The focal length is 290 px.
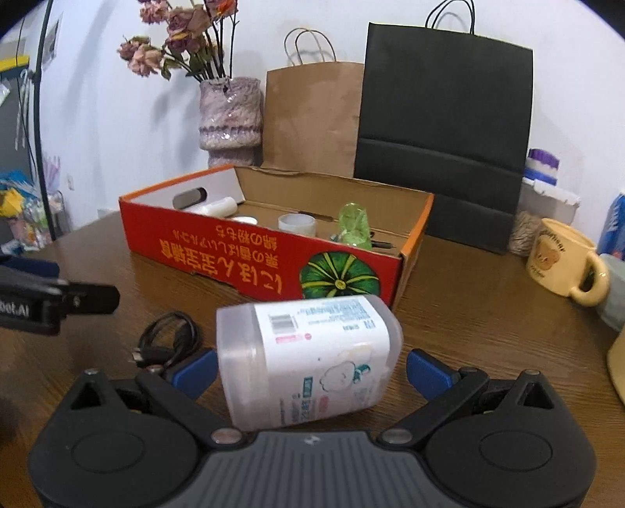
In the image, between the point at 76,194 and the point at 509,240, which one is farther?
the point at 76,194

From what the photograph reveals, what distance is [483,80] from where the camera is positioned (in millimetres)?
275

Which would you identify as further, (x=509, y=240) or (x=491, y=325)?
(x=509, y=240)

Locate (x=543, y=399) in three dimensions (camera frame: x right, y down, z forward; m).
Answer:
(0.071, 0.036, 0.063)

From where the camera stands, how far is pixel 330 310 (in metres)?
0.127

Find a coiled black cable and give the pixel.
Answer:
[168, 340]

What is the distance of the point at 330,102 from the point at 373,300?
1.419 ft

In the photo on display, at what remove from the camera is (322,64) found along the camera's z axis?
40.5cm

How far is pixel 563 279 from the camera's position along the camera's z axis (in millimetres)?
269

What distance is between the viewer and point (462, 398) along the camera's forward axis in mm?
70

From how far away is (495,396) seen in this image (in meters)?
0.076

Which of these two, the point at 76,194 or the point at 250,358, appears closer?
the point at 250,358

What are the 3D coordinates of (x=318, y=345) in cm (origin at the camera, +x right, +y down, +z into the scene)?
(0.2, 2.6, 11.5)

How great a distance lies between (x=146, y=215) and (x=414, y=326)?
282mm

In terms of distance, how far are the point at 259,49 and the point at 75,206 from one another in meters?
1.393

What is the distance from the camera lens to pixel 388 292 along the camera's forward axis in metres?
0.184

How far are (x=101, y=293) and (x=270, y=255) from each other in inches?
4.82

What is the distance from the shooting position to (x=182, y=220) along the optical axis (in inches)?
9.42
